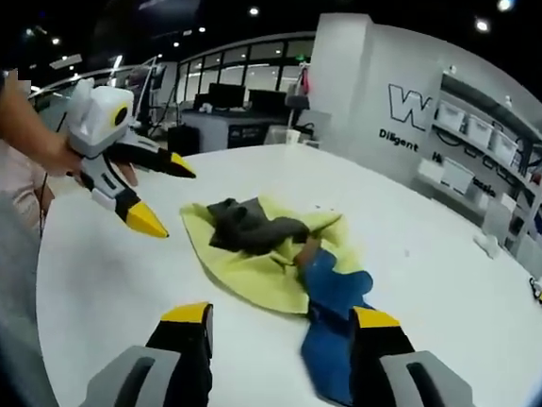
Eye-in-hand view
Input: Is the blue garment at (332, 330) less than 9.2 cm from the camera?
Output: no
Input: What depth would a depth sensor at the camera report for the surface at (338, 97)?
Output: 213 cm
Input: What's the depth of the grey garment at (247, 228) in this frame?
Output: 27 cm
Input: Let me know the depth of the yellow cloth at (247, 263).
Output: 26 cm
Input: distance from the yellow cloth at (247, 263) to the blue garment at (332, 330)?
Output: 14 cm
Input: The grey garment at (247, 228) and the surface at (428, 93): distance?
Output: 266 cm
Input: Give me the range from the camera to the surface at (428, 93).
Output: 155 cm
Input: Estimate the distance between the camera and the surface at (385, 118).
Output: 203 cm
